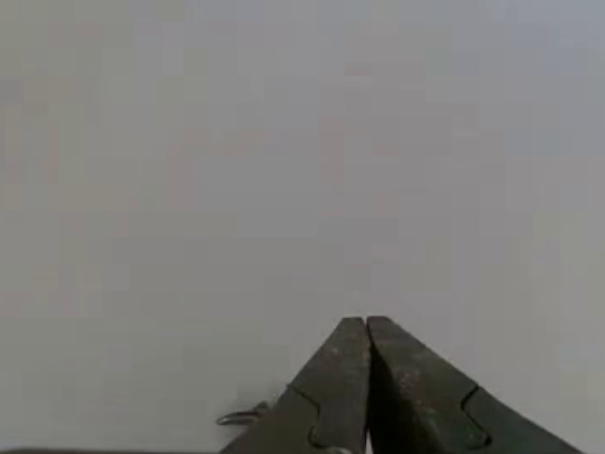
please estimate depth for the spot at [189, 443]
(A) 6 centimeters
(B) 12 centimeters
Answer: B
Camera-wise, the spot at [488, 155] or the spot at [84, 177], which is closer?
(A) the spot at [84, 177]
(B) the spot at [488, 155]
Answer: A
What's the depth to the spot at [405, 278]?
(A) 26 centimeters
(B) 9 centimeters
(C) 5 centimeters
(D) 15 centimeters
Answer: D
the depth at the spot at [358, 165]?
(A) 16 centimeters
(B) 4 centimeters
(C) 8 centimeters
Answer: A
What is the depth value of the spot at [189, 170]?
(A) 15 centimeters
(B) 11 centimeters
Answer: A
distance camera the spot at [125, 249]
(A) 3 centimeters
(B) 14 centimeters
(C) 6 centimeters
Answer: B
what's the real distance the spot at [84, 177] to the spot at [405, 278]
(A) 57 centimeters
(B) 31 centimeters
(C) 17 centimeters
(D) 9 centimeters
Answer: D
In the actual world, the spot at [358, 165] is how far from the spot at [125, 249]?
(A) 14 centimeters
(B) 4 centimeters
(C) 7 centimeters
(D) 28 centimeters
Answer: C
